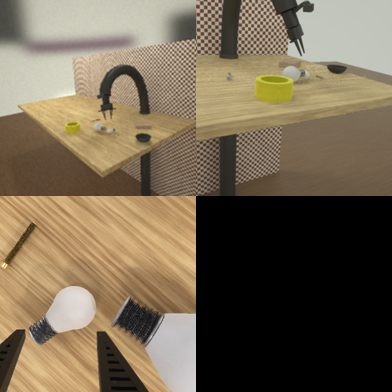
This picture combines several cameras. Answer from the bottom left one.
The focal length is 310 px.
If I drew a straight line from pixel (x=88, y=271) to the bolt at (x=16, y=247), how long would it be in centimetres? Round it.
6 cm

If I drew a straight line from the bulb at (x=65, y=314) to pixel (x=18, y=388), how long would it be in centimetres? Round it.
8 cm

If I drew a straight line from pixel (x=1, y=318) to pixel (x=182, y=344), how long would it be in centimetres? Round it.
14 cm

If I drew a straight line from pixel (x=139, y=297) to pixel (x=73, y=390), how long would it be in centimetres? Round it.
9 cm

